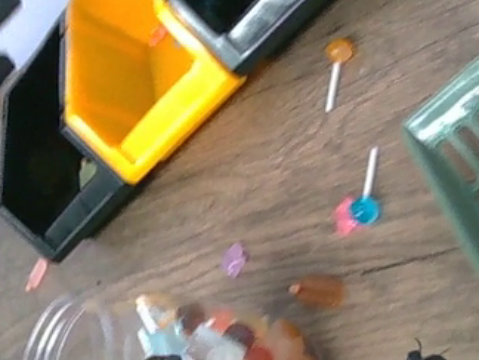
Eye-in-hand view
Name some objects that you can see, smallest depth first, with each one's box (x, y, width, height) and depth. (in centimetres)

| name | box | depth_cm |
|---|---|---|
| lollipop | [350, 147, 31, 78] | 29.4 |
| pink star candy | [333, 197, 26, 40] | 30.6 |
| brown bottle-shaped gummy | [290, 276, 54, 32] | 30.8 |
| lollipop | [325, 39, 30, 74] | 33.9 |
| purple candy | [222, 243, 26, 34] | 36.3 |

